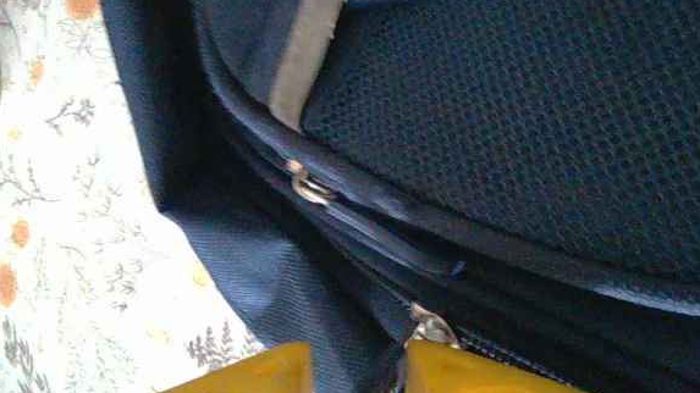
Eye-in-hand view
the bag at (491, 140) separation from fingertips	0.050 metres
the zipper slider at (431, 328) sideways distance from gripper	0.016 metres to the right
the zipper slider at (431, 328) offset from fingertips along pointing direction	0.011 metres
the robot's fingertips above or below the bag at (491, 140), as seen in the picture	below
